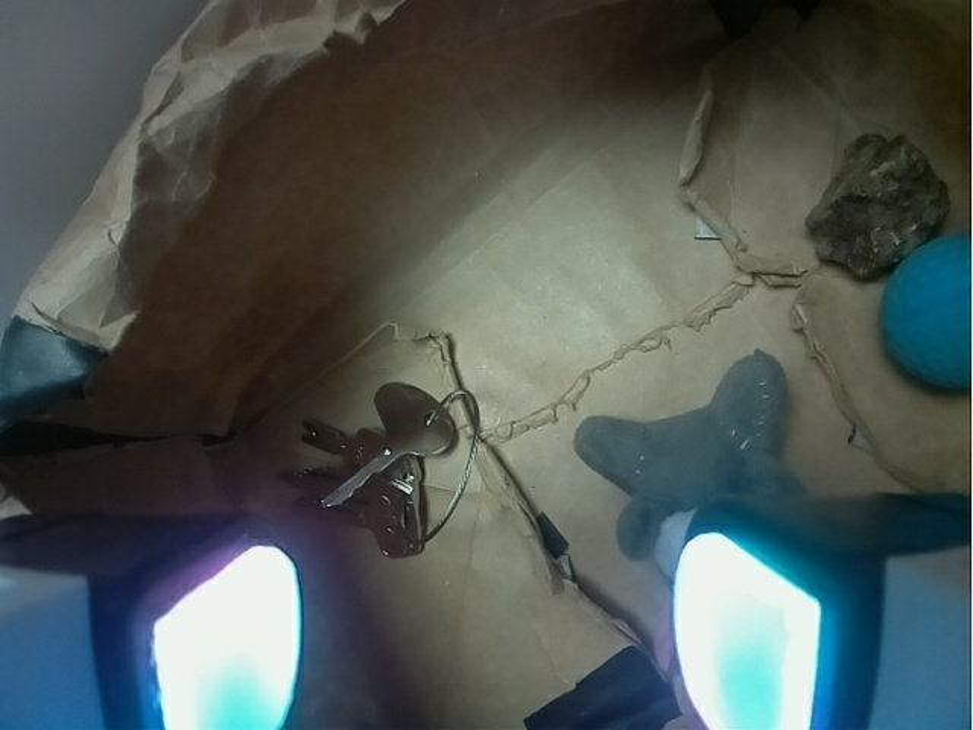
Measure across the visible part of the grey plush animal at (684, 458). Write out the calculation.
True span: about 4.7 cm
Edge pixels: (619, 486), (787, 417)
Span in pixels = sqrt((787 - 619)^2 + (486 - 417)^2) = 182 px
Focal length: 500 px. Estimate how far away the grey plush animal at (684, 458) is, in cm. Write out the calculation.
Distance = focal length * true span / span in pixels = 500 * 4.7 / 182 = 12.9 cm
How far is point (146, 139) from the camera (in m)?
0.096
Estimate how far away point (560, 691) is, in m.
0.156
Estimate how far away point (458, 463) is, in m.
0.174
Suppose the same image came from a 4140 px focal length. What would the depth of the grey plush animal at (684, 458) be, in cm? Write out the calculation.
Distance = focal length * true span / span in pixels = 4140 * 4.7 / 182 = 106.9 cm
